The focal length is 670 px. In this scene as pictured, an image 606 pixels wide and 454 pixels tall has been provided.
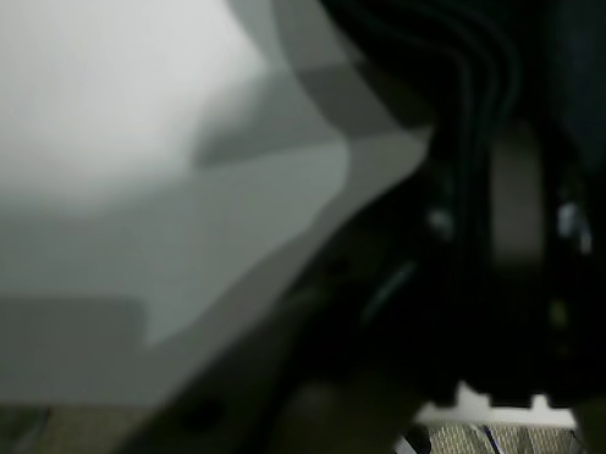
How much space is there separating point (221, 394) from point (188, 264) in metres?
0.078

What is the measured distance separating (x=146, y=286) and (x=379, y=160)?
0.054m

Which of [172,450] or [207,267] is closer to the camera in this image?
[172,450]

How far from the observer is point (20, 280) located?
154 mm

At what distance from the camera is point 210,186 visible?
0.145 meters

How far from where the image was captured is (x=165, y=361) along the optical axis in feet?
0.502

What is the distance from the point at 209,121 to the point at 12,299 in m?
0.053

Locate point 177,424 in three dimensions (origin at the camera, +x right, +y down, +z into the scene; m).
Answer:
(-0.011, 0.019, 0.070)

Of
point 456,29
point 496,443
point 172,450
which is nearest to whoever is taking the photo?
point 172,450

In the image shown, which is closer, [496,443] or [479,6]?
[479,6]

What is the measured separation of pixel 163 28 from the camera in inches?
5.54

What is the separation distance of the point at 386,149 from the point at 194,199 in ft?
0.131

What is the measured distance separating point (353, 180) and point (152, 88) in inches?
1.70

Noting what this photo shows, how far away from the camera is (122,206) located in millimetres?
148

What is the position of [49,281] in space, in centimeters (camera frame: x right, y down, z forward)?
(-4.8, 1.0, 15.3)

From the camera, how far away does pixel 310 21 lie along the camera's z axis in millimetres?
136

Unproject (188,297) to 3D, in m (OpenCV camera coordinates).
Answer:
(-0.022, 0.014, 0.150)

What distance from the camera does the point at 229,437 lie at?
0.218 feet

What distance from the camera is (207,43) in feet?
0.459

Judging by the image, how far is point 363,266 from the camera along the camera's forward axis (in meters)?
0.087

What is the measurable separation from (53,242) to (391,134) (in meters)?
0.070

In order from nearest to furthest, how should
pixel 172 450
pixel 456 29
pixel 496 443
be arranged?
pixel 172 450 → pixel 456 29 → pixel 496 443

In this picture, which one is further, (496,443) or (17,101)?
(496,443)
